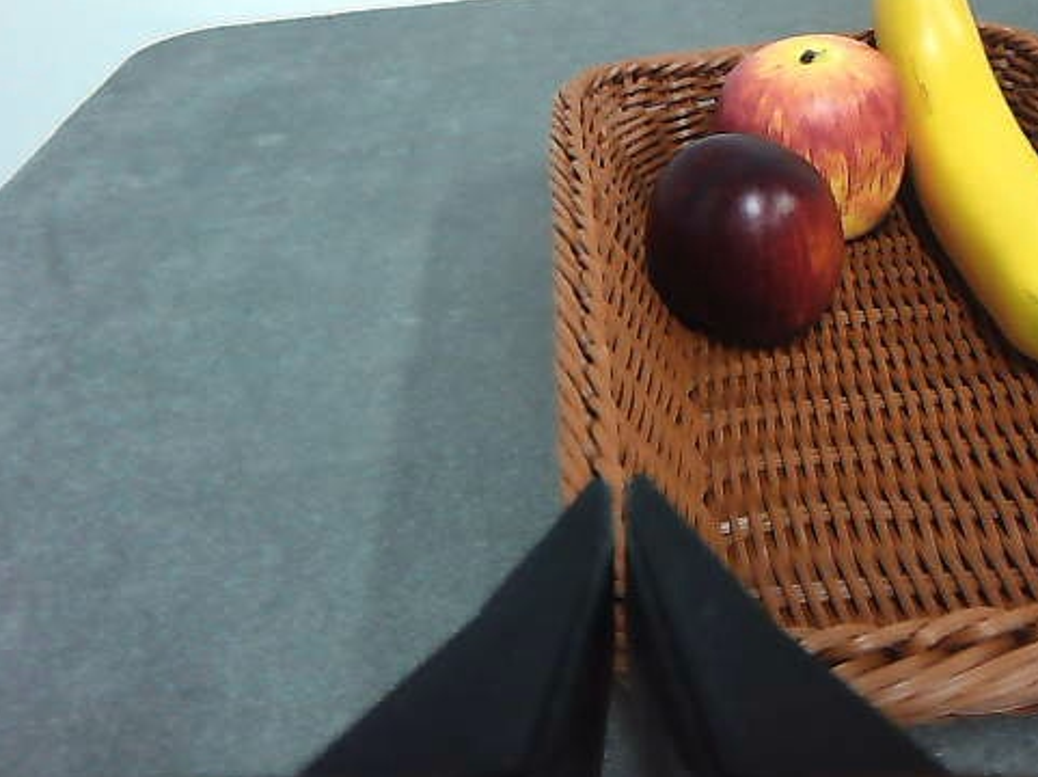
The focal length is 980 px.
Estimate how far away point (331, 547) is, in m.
0.27
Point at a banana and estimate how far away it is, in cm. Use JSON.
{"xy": [980, 160], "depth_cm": 32.2}
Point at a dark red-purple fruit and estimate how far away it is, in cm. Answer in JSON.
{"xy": [745, 240], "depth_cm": 29.3}
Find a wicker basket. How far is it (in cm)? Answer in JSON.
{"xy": [931, 467], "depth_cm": 27.2}
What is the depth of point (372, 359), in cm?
34.5
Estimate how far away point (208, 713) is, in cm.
23.4
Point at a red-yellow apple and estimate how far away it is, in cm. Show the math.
Location: (818, 119)
Opposite edges: (754, 50), (902, 178)
Span in the image = √((902 − 754)² + (178 − 50)²) = 196 px
Real span ≈ 7.0 cm
Depth = focal length × real span ÷ span in the image = 980 × 7.0 ÷ 196 = 35.0 cm
